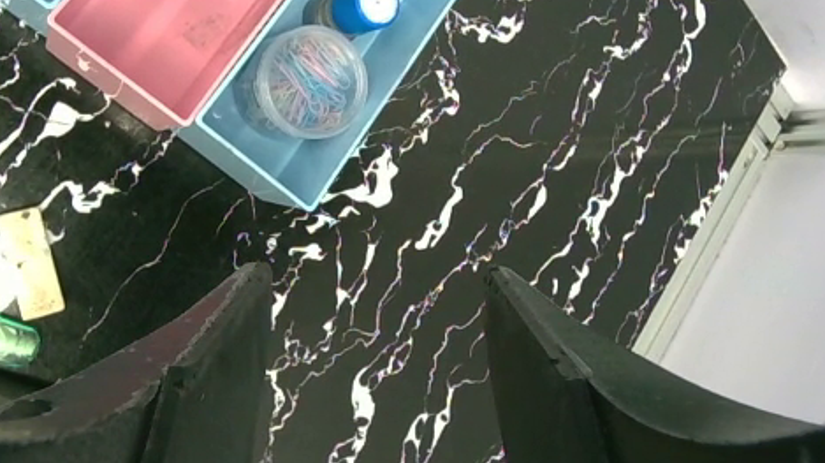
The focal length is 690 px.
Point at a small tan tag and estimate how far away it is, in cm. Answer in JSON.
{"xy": [30, 261], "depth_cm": 34.4}
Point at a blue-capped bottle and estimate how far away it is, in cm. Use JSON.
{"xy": [357, 4], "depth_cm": 35.9}
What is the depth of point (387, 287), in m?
0.447
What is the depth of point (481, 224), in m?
0.480
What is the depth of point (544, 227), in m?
0.506
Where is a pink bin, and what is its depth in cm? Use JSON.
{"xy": [189, 0], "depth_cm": 38.4}
